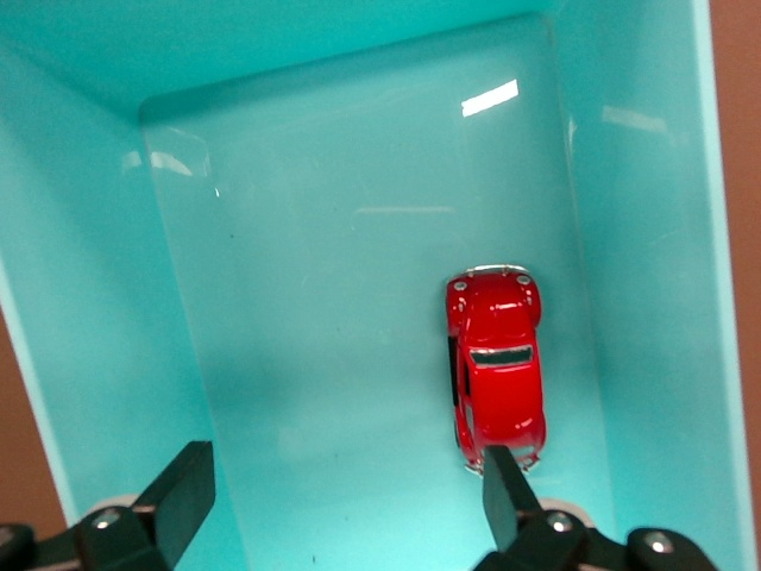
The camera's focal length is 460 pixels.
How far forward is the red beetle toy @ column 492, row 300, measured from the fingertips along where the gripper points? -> 6.9 cm
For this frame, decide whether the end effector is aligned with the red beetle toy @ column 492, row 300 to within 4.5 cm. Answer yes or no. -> no
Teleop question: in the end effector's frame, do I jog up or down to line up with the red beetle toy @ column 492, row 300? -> up
